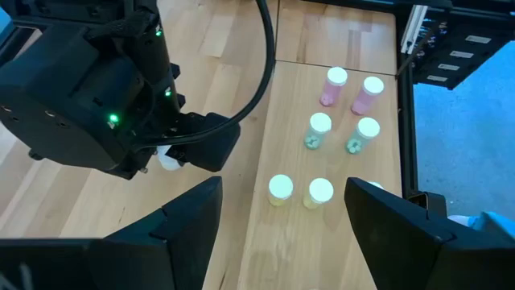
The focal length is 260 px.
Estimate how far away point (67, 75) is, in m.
0.139
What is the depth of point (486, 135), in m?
1.373
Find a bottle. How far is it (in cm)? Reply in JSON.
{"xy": [336, 73], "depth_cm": 34.8}
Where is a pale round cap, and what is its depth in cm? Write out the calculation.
Pixel: (320, 123)
Opposite edges: (310, 122), (331, 122)
Size in pixels = 331 - 310 = 21 px
Physical size: about 2.6 cm
Distance = focal length * physical size / size in pixels = 260 * 2.6 / 21 = 32.2 cm
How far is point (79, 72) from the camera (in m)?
0.146
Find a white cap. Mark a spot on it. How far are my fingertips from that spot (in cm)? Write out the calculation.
Where the fingertips would meet: at (284, 192), depth: about 11.0 cm
White cap: at (320, 186), depth: about 28.8 cm
Forward = object depth - fingertip depth = 28.8 - 11.0 = 17.8 cm
Right of the fingertips: about 5.7 cm
Down from the fingertips: about 2.4 cm
Distance = sqrt(forward^2 + right^2 + down^2) = sqrt(17.8^2 + 5.7^2 + 2.4^2) = 18.8 cm
